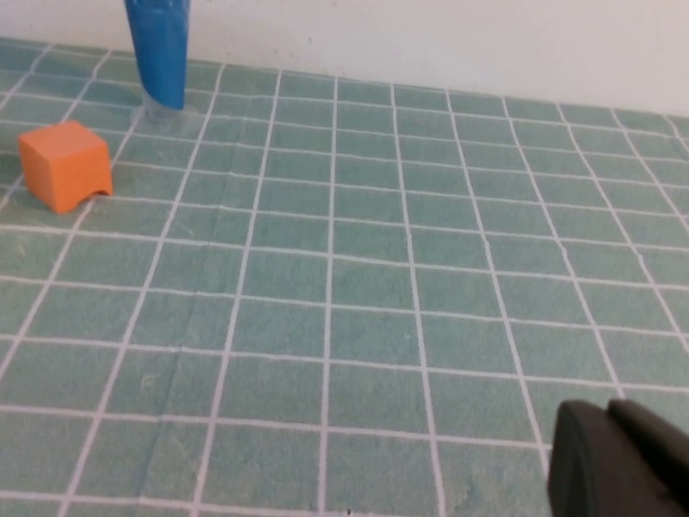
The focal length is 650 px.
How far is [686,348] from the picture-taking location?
1.205 feet

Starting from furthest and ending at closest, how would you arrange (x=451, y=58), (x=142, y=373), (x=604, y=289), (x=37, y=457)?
1. (x=451, y=58)
2. (x=604, y=289)
3. (x=142, y=373)
4. (x=37, y=457)

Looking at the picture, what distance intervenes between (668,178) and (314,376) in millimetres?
356

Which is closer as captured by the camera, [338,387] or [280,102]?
[338,387]

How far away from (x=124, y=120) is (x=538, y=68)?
0.352 metres

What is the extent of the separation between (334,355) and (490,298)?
10.7cm

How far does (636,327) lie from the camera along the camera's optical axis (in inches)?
14.77

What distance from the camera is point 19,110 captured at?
470 mm

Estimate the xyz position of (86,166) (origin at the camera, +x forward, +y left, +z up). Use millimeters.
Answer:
(379, 144, 58)

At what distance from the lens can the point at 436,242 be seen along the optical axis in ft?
1.352

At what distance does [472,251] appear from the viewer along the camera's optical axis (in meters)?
0.410

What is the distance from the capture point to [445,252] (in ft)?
1.333

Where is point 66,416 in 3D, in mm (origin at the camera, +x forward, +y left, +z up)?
(282, 116, -65)

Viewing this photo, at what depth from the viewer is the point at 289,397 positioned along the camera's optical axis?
11.99 inches

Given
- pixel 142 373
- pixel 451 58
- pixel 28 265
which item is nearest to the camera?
pixel 142 373

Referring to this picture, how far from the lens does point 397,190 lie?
454mm

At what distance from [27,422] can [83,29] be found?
0.399 m

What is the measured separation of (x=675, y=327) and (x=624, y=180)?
0.161 m

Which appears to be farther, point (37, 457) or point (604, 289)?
point (604, 289)

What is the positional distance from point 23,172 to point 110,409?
19.9 cm

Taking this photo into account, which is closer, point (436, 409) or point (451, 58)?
point (436, 409)

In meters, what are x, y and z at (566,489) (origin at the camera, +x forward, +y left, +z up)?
(0.104, -0.037, -0.035)

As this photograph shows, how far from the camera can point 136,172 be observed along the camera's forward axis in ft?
1.404
